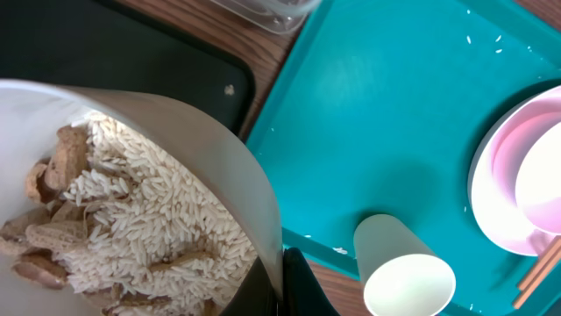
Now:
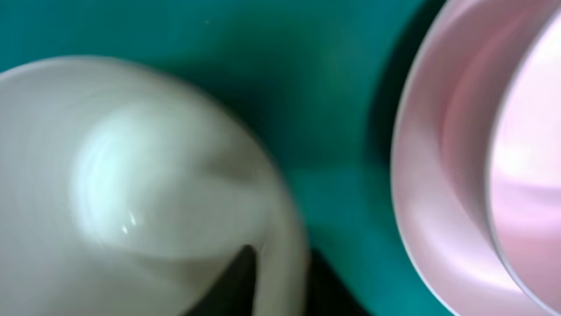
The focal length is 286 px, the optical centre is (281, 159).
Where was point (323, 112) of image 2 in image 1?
[458, 120]
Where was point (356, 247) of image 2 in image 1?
[441, 183]
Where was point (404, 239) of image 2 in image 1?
[472, 181]
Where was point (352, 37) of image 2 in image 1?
[484, 95]
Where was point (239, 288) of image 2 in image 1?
on the gripper
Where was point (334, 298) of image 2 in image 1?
on the gripper
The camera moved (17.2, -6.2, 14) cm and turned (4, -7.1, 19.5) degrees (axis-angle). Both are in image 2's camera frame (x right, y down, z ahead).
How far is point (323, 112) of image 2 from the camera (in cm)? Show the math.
Same point in image 1: (458, 120)
Lens distortion: small
With the camera's turn undone = (458, 120) rotated by (-4, 7.1, -19.5) degrees = (485, 70)
Parallax in x = 485 - 323 = 162 px
Pixels from centre = 485 - 281 = 204 px
Depth = (focal length · move right - pixels from centre · move ahead) / parallax = (286 · 17.2 - 204 · 14) / 162 = (4919.2 - 2856) / 162 = 2063.2 / 162 = 12.7 cm
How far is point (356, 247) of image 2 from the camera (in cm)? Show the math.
Same point in image 1: (441, 183)
Lens distortion: small
With the camera's turn undone = (441, 183) rotated by (-4, 7.1, -19.5) degrees = (493, 140)
Parallax in x = 493 - 356 = 137 px
Pixels from centre = 493 - 281 = 212 px
Depth = (focal length · move right - pixels from centre · move ahead) / parallax = (286 · 17.2 - 212 · 14) / 137 = (4919.2 - 2968) / 137 = 1951.2 / 137 = 14.2 cm
